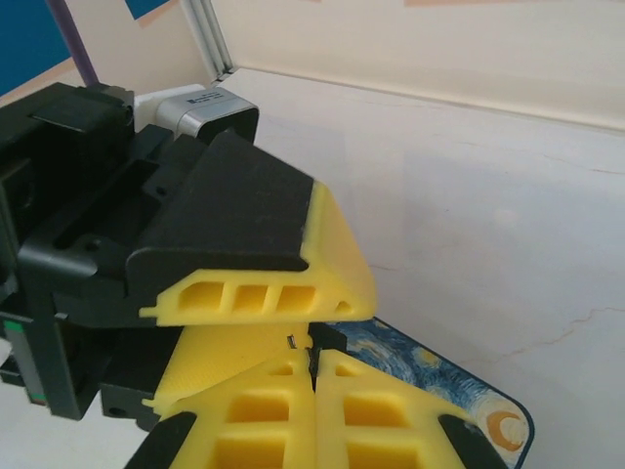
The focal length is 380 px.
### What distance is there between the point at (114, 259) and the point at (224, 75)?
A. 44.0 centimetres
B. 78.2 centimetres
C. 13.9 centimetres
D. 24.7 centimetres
B.

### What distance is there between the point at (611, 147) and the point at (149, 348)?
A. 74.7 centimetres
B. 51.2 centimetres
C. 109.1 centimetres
B.

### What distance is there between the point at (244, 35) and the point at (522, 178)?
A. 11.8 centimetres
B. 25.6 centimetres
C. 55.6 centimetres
C.

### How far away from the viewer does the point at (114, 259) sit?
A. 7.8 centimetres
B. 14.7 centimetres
A.

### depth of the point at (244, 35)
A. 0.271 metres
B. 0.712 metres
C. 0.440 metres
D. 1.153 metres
B.

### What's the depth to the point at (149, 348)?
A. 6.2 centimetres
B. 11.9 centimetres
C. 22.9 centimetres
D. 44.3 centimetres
B.

